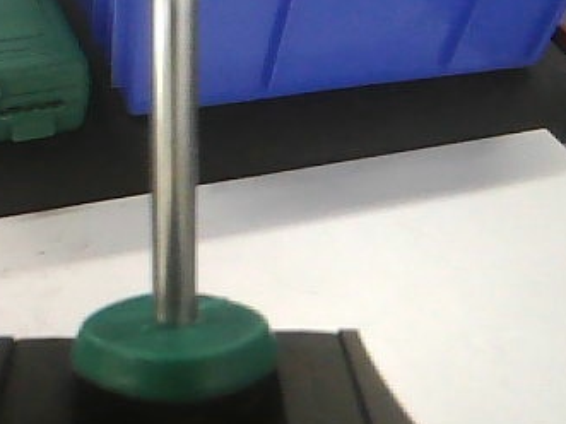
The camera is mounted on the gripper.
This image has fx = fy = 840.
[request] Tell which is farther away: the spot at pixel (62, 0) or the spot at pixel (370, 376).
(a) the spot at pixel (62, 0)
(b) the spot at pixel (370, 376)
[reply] (a) the spot at pixel (62, 0)
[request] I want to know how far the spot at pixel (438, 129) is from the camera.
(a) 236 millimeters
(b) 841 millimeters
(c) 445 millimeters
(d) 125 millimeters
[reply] (b) 841 millimeters
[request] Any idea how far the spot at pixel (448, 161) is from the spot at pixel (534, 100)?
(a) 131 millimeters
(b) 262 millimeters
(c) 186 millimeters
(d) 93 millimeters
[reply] (a) 131 millimeters
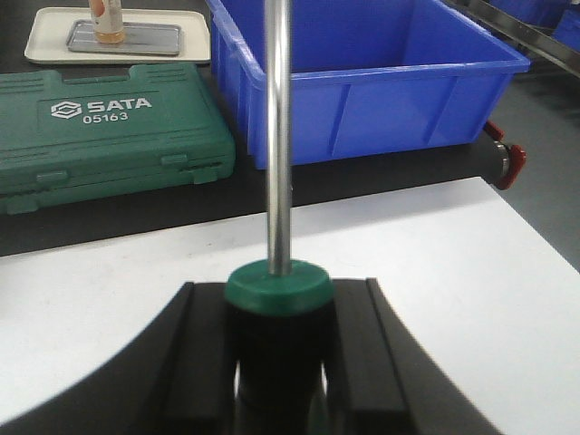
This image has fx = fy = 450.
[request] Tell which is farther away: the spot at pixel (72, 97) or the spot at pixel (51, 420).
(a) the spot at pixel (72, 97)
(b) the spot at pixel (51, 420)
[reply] (a) the spot at pixel (72, 97)
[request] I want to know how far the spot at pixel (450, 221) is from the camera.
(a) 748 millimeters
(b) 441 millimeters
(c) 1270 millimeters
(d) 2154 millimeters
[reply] (a) 748 millimeters
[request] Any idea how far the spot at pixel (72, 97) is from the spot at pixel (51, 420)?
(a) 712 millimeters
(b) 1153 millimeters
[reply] (a) 712 millimeters
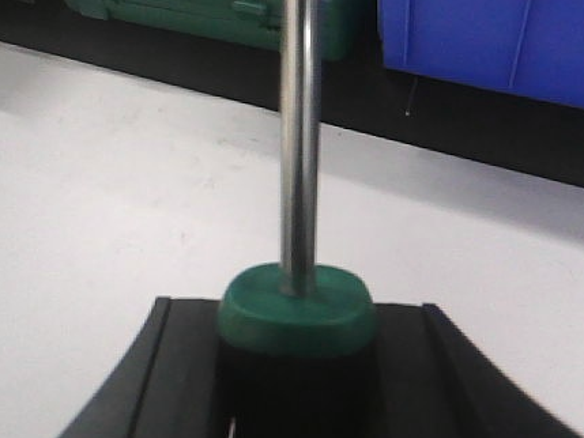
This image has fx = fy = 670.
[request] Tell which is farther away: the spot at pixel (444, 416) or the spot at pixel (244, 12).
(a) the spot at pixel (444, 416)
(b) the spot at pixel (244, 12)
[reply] (b) the spot at pixel (244, 12)
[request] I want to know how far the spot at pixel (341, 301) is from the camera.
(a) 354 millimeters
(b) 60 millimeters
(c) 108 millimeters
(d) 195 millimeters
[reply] (c) 108 millimeters
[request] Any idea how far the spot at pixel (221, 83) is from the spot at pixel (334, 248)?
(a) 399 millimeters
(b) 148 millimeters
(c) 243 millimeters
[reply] (c) 243 millimeters
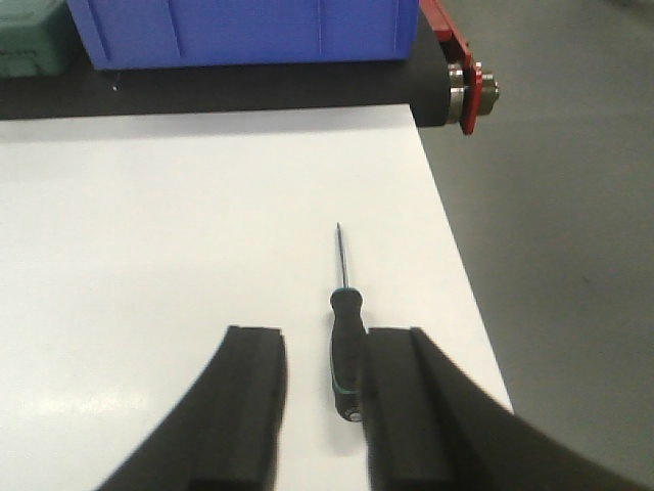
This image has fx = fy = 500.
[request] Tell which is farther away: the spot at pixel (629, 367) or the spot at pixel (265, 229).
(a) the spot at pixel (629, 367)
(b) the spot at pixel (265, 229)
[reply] (a) the spot at pixel (629, 367)
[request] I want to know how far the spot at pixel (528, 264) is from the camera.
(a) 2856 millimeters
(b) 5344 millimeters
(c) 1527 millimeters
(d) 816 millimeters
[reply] (c) 1527 millimeters
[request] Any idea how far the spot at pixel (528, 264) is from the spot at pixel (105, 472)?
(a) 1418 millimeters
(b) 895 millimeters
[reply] (a) 1418 millimeters
